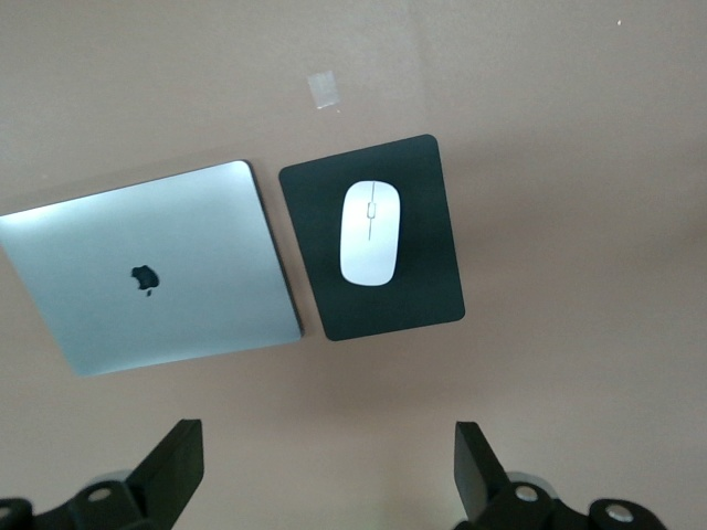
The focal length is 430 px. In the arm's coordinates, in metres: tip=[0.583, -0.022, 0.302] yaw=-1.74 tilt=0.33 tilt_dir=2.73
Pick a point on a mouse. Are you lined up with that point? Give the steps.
Mouse: at (371, 201)
Where the gripper would land: (369, 218)
Gap right in the image ≈ 0.002 m
Gap up in the image ≈ 0.016 m
Image right, in the arm's axes = (cos(yaw), sin(yaw)) = (cos(-1.74), sin(-1.74)) = (-0.168, -0.986)
Image up, in the arm's axes = (-sin(yaw), cos(yaw)) = (0.986, -0.168)
Move = gap right × image right + gap up × image up = 0.002 × (-0.168, -0.986) + 0.016 × (0.986, -0.168) = (0.015, -0.005) m
Target = tip + move = (0.583, -0.022) + (0.015, -0.005) = (0.598, -0.027) m
Distance to move = √(0.015² + (-0.005)²) = 0.016 m
Lined up (within 0.02 m)? 0.016 < 0.02, so yes
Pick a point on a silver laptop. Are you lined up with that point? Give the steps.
Silver laptop: at (158, 271)
Where the gripper would land: (369, 218)
Gap right in the image ≈ -0.236 m
Gap up in the image ≈ -0.063 m
Image right, in the arm's axes = (cos(yaw), sin(yaw)) = (cos(-1.74), sin(-1.74)) = (-0.168, -0.986)
Image up, in the arm's axes = (-sin(yaw), cos(yaw)) = (0.986, -0.168)
Move = gap right × image right + gap up × image up = -0.236 × (-0.168, -0.986) + (-0.063) × (0.986, -0.168) = (-0.022, 0.243) m
Target = tip + move = (0.583, -0.022) + (-0.022, 0.243) = (0.561, 0.221) m
Distance to move = √((-0.022)² + 0.243²) = 0.244 m
Lined up (within 0.02 m)? 0.244 ≥ 0.02, so no
